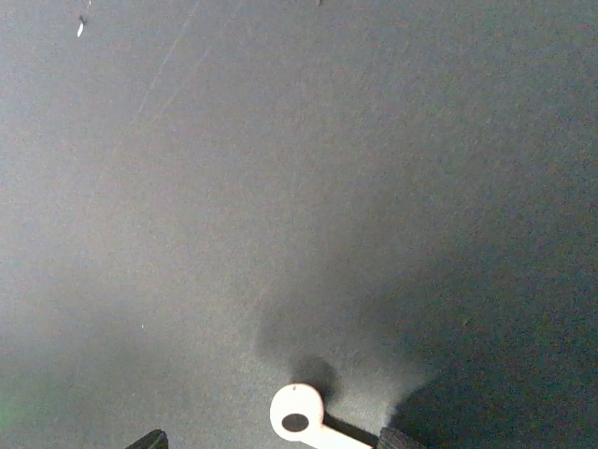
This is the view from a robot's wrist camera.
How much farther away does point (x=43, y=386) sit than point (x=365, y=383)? 0.089 m
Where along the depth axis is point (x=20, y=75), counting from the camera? 0.227 m
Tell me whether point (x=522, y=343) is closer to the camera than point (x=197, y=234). yes
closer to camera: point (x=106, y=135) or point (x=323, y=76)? point (x=323, y=76)
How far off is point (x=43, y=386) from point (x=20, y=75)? 0.180 m
